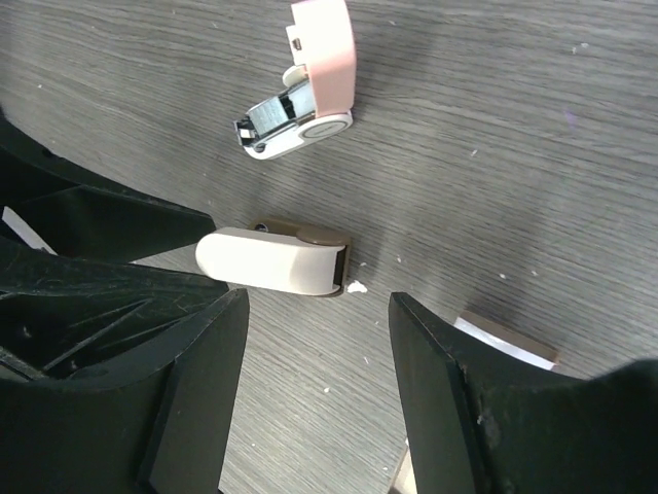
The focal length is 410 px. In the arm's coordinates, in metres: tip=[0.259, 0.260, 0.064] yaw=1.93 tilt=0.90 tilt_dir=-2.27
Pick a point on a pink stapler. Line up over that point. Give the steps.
Pink stapler: at (330, 36)
Going straight down, the gripper lands at: (376, 277)
Error right in the image ≈ 0.016 m, ignoring height (the point only appears left of the landing spot because of the viewpoint)
Error up in the image ≈ 0.084 m
Image right, in the arm's axes = (cos(yaw), sin(yaw)) = (cos(1.93), sin(1.93)) = (-0.352, 0.936)
Image up, in the arm's axes = (-sin(yaw), cos(yaw)) = (-0.936, -0.352)
Move = error right × image right + error up × image up = 0.016 × (-0.352, 0.936) + 0.084 × (-0.936, -0.352) = (-0.084, -0.015) m
New position = tip + move = (0.259, 0.260) + (-0.084, -0.015) = (0.175, 0.245) m
Distance to move = √((-0.084)² + (-0.015)²) = 0.085 m
Already lined up (within 0.02 m)? 0.085 ≥ 0.02, so no
